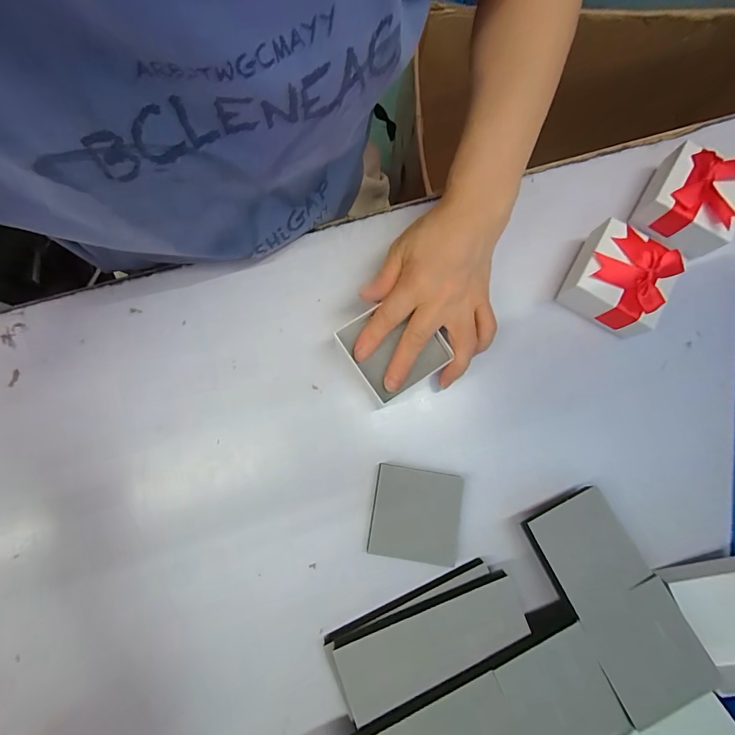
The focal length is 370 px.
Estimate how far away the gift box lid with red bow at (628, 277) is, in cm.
31.0
